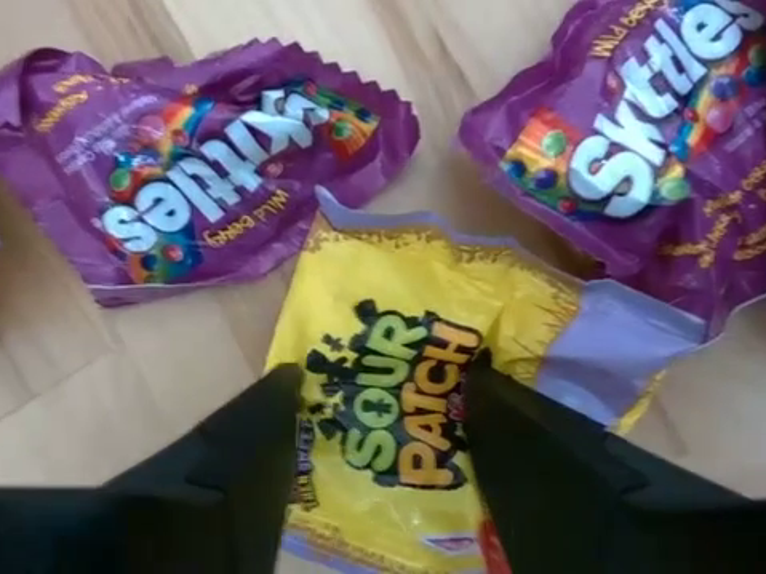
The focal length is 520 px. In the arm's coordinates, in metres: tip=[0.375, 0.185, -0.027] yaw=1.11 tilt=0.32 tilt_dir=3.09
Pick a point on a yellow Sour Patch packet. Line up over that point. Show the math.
Yellow Sour Patch packet: pixel (405, 422)
Going straight down, the gripper lands at: (381, 378)
Error right in the picture ≈ 0.004 m
Error up in the picture ≈ -0.004 m
Picture right, in the arm's axes = (cos(yaw), sin(yaw)) = (cos(1.11), sin(1.11)) = (0.445, 0.896)
Picture up, in the arm's axes = (-sin(yaw), cos(yaw)) = (-0.896, 0.445)
Move = error right × picture right + error up × picture up = 0.004 × (0.445, 0.896) + (-0.004) × (-0.896, 0.445) = (0.005, 0.002) m
Goal = tip + move = (0.375, 0.185) + (0.005, 0.002) = (0.380, 0.187) m
Length of the move = √(0.005² + 0.002²) = 0.005 m
Lined up before moving (within 0.02 m)? 0.005 < 0.02, so yes
